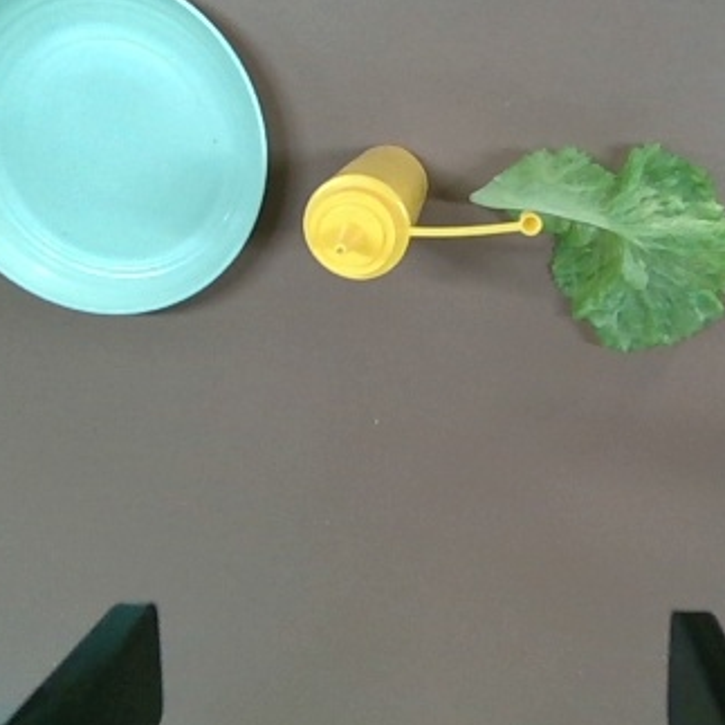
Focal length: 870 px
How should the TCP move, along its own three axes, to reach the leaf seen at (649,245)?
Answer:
right by 4.5 inches, up by 2.3 inches and forward by 13.9 inches
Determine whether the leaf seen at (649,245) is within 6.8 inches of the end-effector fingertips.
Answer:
no
